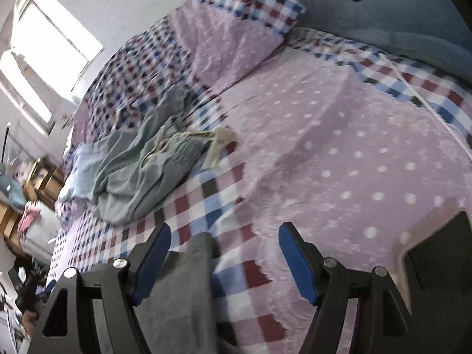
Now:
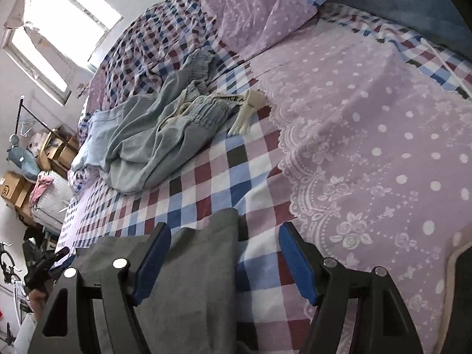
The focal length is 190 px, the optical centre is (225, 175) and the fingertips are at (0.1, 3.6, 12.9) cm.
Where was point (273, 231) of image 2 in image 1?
[240, 248]
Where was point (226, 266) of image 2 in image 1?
[204, 278]
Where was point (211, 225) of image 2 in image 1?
[191, 247]
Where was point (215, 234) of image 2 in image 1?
[194, 254]
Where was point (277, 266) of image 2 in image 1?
[244, 274]
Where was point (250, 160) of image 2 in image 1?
[220, 191]
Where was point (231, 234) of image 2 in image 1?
[207, 253]
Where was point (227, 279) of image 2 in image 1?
[205, 288]
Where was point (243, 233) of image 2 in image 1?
[216, 252]
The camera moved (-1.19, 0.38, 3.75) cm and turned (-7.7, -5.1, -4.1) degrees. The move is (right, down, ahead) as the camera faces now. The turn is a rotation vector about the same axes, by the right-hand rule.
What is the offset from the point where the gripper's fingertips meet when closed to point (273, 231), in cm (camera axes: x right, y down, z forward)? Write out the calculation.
Match in image 1: (240, 248)
Lens distortion: too large to triangulate
Depth by eye ≈ 13.3 cm
Right of the camera ≈ 3.6 cm
Down from the camera ≈ 4.2 cm
Offset = (right, down, depth) - fingertips = (3.6, 4.2, 13.3) - (0.1, 3.6, 12.9) = (3.5, 0.6, 0.4) cm
Is that point where the fingertips would close? maybe
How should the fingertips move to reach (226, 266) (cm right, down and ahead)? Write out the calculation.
Match in image 1: (204, 278)
Lens distortion: too large to triangulate
Depth by eye ≈ 12.8 cm
Right of the camera ≈ 0.0 cm
Down from the camera ≈ 6.7 cm
Offset = (right, down, depth) - fingertips = (0.0, 6.7, 12.8) - (0.1, 3.6, 12.9) = (-0.1, 3.1, -0.1) cm
Is that point where the fingertips would close? no
